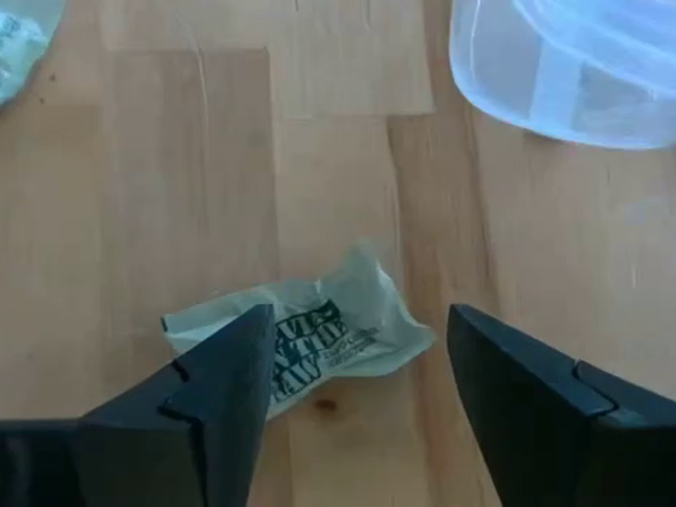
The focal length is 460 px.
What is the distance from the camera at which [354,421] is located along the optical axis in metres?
0.113

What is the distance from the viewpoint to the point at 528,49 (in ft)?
0.415

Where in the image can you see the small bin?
(627,71)

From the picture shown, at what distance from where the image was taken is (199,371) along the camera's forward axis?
0.235 ft

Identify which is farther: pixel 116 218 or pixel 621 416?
pixel 116 218

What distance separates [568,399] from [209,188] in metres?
0.091

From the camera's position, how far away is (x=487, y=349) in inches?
3.55

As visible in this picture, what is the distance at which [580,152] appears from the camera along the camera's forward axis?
0.418 ft

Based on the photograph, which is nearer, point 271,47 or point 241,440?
point 241,440

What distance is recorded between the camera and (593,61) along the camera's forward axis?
0.127 m

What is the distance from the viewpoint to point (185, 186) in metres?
0.116

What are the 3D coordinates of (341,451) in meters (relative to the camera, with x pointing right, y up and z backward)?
(0.001, -0.048, -0.112)

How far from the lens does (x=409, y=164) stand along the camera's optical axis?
4.82 inches

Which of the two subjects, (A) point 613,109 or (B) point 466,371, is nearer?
(B) point 466,371

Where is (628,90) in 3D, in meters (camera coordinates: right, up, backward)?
(0.081, 0.045, -0.128)

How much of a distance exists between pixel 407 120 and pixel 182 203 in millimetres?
63

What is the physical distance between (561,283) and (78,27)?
0.144 m
